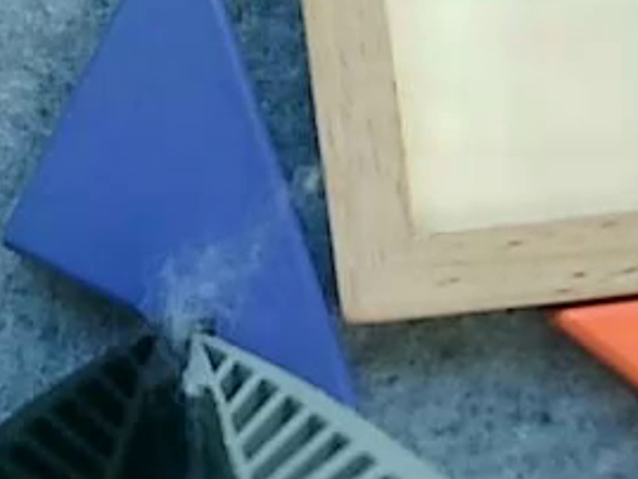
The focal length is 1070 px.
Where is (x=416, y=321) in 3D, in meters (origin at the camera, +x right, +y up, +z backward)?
(0.011, -0.010, -0.128)

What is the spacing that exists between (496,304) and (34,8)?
0.066 m

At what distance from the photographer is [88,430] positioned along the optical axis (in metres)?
0.108

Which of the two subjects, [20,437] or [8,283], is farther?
[8,283]

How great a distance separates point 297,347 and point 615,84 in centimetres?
4.8

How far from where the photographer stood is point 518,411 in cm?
12.9

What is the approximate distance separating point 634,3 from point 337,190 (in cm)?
4.1

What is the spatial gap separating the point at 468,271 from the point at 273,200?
23 mm

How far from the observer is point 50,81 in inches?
5.09

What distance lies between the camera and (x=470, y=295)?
0.403 feet

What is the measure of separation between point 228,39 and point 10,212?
0.035 meters

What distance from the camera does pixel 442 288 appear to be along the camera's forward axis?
123mm

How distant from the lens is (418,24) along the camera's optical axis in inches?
4.95

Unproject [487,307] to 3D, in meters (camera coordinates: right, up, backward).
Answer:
(0.019, -0.008, -0.123)

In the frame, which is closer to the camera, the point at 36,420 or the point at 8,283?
the point at 36,420

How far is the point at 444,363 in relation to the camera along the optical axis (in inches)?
5.07

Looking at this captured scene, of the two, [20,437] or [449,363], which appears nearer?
[20,437]

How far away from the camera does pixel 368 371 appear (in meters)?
0.129

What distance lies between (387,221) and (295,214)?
1.1 cm

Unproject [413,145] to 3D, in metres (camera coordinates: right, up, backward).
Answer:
(0.011, 0.011, -0.125)

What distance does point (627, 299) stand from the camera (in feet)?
0.406
